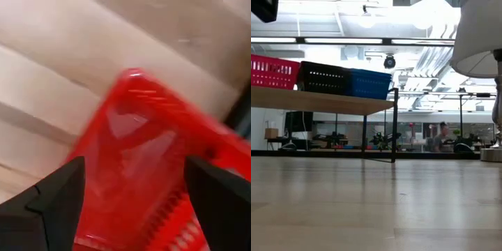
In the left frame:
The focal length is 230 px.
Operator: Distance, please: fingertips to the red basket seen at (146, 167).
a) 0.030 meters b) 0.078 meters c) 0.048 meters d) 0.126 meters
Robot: b
